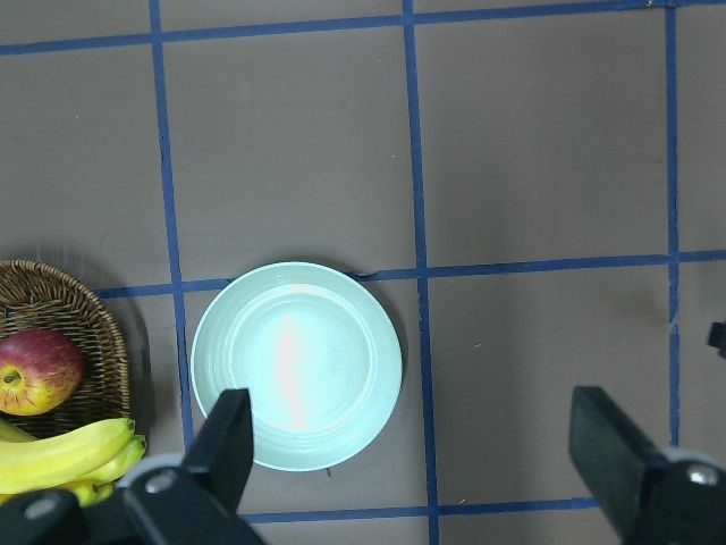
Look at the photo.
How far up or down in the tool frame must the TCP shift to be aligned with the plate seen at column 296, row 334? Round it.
The gripper should go 9 centimetres down.

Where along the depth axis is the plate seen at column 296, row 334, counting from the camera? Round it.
Estimated at 51 centimetres.

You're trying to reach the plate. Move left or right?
Left, I think.

